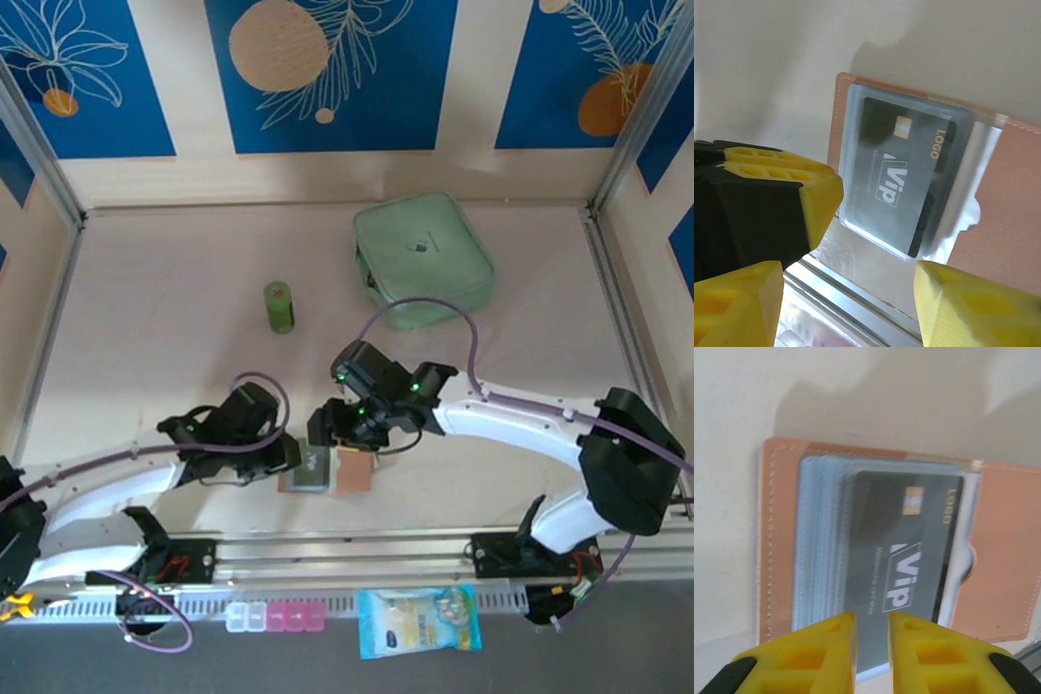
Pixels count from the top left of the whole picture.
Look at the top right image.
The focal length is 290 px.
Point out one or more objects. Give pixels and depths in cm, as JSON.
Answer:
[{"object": "VIP card", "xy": [901, 169], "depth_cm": 16.3}]

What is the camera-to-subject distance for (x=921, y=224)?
0.547 ft

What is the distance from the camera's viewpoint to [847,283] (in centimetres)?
24.1

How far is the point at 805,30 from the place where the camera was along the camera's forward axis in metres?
0.185

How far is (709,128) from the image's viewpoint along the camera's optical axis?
285 millimetres

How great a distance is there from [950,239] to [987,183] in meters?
0.040

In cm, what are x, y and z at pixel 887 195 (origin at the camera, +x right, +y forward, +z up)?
(1.2, 17.3, -1.3)

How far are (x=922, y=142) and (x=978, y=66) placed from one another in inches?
1.71

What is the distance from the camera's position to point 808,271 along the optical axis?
26.7 cm

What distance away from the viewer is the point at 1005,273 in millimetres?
151

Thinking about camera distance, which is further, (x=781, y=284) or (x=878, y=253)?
(x=878, y=253)

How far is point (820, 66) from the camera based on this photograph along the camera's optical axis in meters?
0.187

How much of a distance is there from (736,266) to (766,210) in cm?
3.1

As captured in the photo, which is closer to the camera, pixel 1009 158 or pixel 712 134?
pixel 1009 158

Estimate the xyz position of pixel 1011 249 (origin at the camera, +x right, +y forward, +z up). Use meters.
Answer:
(0.071, 0.145, -0.038)

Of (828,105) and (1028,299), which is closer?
(1028,299)

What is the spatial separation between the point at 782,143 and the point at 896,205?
0.114m

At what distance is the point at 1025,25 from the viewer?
12.4cm
